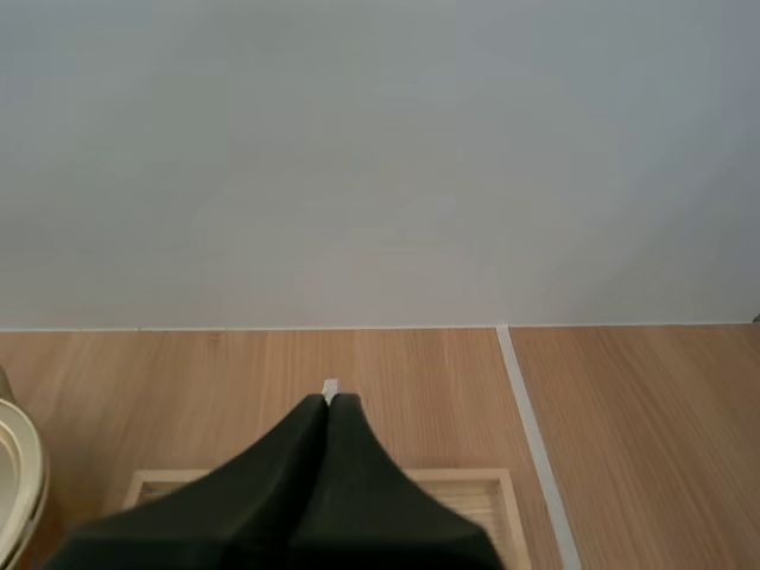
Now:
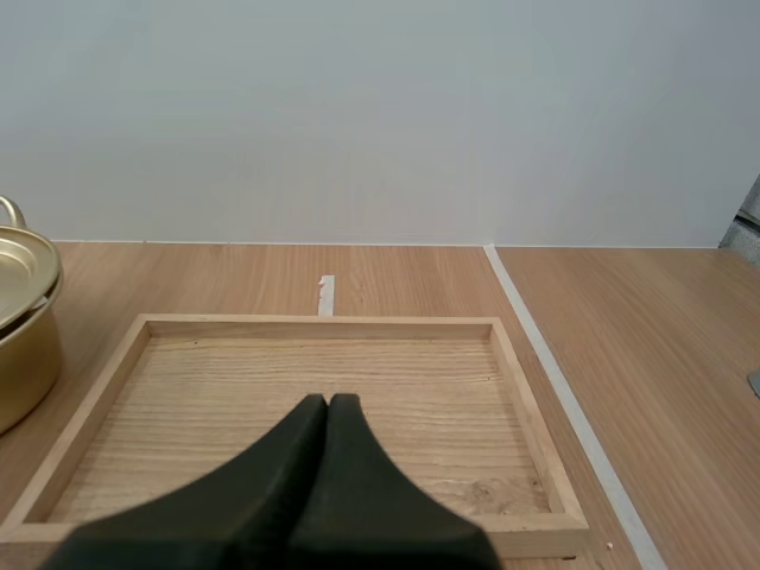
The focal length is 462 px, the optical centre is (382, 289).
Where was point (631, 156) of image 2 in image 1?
[666, 248]
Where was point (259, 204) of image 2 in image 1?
[256, 297]
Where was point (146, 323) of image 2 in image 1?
[144, 484]
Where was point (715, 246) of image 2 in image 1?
[749, 320]
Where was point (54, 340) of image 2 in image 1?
[49, 522]
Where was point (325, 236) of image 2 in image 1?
[328, 321]
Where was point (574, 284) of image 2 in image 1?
[590, 386]
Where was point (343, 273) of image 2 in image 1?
[347, 375]
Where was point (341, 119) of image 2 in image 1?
[340, 224]
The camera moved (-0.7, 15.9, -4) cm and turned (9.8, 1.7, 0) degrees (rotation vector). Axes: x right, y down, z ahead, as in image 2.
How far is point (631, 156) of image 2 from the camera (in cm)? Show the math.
Same point in image 1: (666, 248)
Lens distortion: small
Corrected for the turn = (666, 248) rotated by (-9.8, -1.7, 0) degrees = (647, 327)
Parallax in y = 327 - 156 = 171 px
Pixels from centre = 327 - 289 = 38 px
Depth = (focal length * move down - pixels from centre * move ahead) / parallax = (462 * 15.9 - 38 * (-4)) / 171 = (7345.8 - (-152)) / 171 = 7497.8 / 171 = 43.8 cm
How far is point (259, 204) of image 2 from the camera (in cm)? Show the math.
Same point in image 1: (256, 297)
Lens distortion: small
Corrected for the turn = (256, 297) rotated by (-9.8, -1.7, 0) degrees = (239, 377)
Parallax in y = 377 - 204 = 173 px
Pixels from centre = 377 - 289 = 88 px
Depth = (focal length * move down - pixels from centre * move ahead) / parallax = (462 * 15.9 - 88 * (-4)) / 173 = (7345.8 - (-352)) / 173 = 7697.8 / 173 = 44.5 cm
